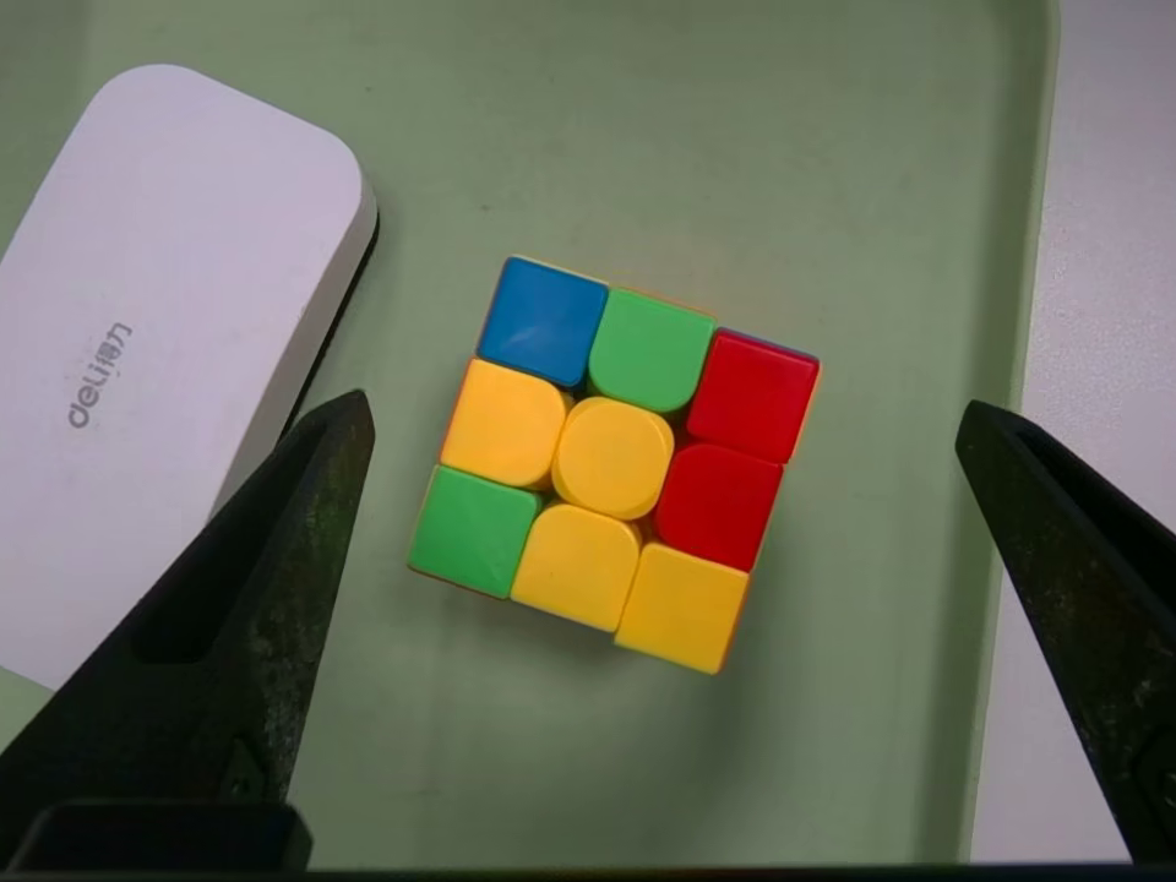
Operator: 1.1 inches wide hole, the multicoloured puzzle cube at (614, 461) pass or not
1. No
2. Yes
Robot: 1
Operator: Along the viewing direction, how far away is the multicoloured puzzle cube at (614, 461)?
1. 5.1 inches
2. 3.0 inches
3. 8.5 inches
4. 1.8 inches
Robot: 1
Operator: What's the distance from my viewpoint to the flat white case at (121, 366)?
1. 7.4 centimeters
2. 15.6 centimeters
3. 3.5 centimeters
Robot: 2
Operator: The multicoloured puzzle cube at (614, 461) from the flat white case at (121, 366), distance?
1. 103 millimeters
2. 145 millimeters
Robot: 1
